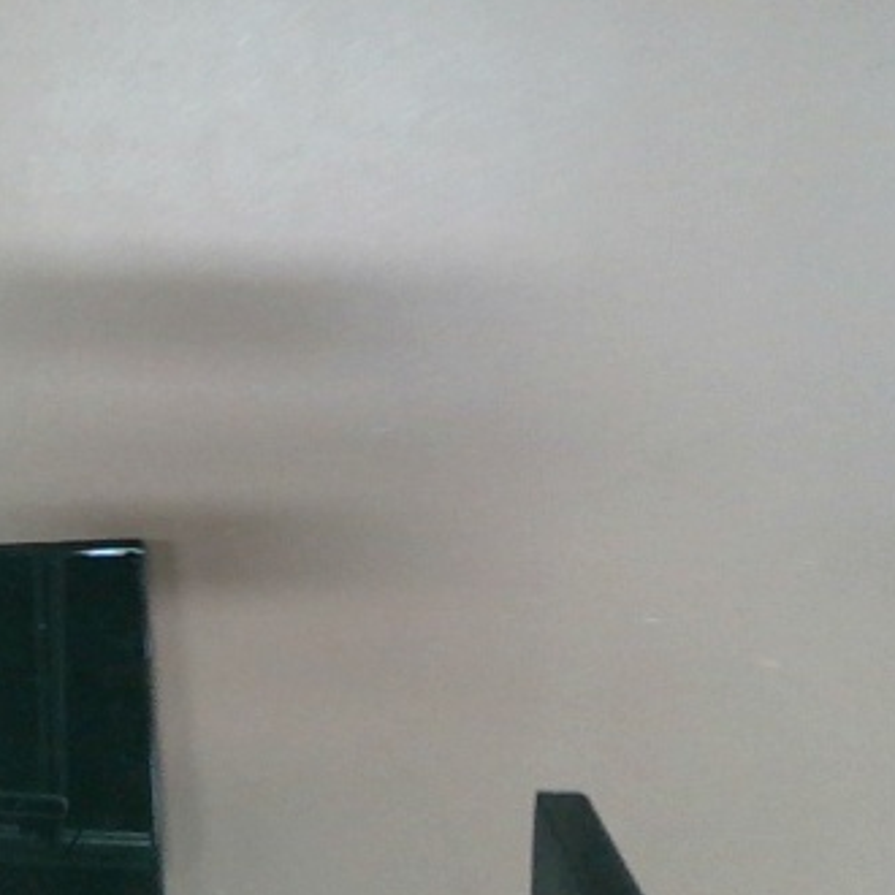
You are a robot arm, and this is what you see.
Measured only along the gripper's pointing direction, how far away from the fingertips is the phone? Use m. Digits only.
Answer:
0.238
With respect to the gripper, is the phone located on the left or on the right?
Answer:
left
